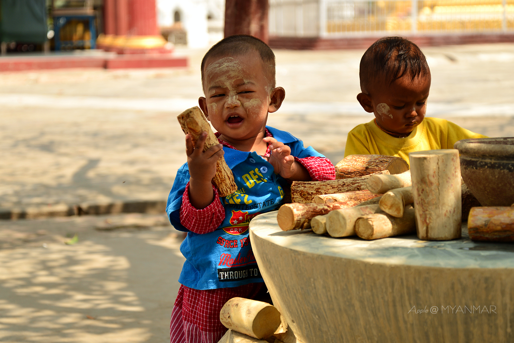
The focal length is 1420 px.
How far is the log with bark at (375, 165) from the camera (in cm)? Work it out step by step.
Endpoints: (334, 168), (405, 161)
Real size ≈ 12.6 cm
Size in pixels = √((405 - 334)² + (168 - 161)²) = 71 px
Distance = focal length × real size / size in pixels = 1420 × 12.6 / 71 = 252.0 cm
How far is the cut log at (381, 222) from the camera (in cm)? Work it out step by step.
Endpoints: (354, 229), (414, 218)
Real size ≈ 9.6 cm
Size in pixels = √((414 - 354)² + (229 - 218)²) = 61 px
Distance = focal length × real size / size in pixels = 1420 × 9.6 / 61 = 223.5 cm
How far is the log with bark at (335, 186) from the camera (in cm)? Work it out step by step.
Endpoints: (290, 193), (366, 186)
Real size ≈ 13.1 cm
Size in pixels = √((366 - 290)² + (193 - 186)²) = 76 px
Distance = focal length × real size / size in pixels = 1420 × 13.1 / 76 = 244.8 cm
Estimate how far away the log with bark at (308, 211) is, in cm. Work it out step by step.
Endpoints: (279, 209), (360, 203)
Real size ≈ 13.1 cm
Size in pixels = √((360 - 279)² + (209 - 203)²) = 81 px
Distance = focal length × real size / size in pixels = 1420 × 13.1 / 81 = 229.7 cm
